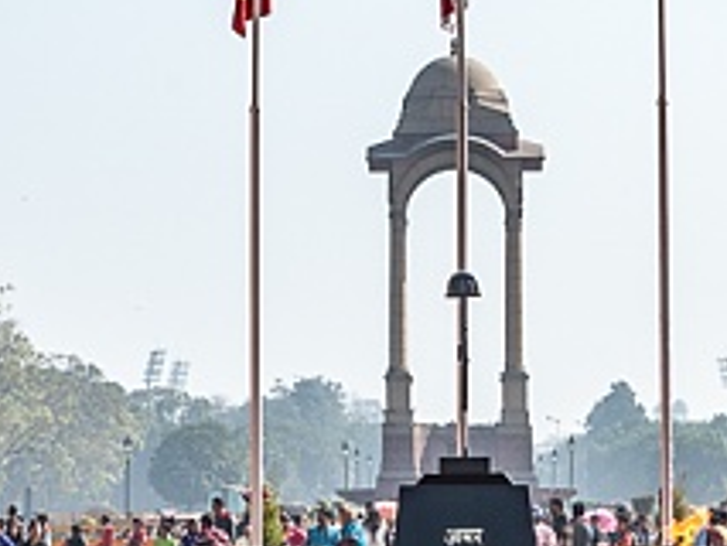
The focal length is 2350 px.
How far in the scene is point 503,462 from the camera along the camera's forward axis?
231ft

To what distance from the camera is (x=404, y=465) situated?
7005cm

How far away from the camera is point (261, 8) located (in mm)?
16769

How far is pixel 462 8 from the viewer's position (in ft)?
57.8

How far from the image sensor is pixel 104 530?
53541mm

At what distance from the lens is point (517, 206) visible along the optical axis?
229 ft
